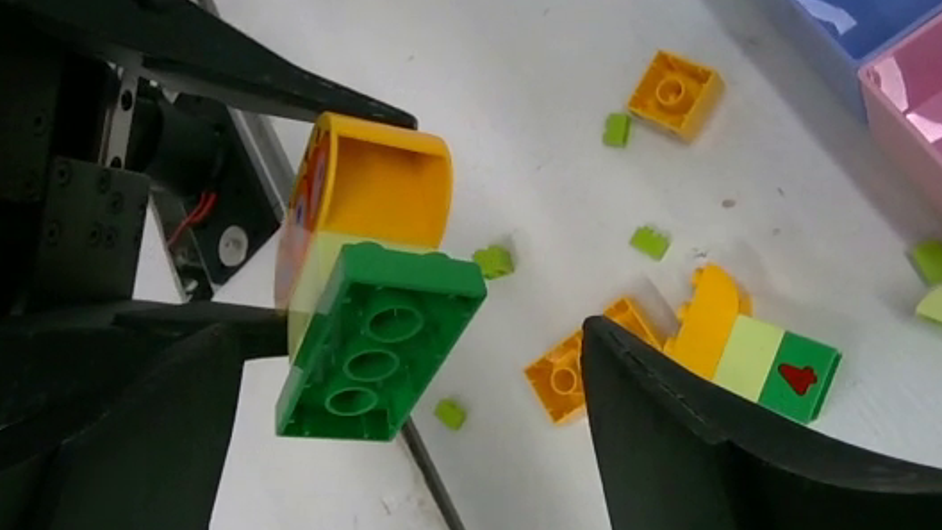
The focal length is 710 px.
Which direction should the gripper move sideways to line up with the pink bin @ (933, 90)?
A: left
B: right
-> B
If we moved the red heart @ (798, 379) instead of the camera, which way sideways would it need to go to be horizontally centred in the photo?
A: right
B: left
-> B
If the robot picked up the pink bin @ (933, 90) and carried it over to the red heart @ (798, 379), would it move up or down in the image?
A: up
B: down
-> B
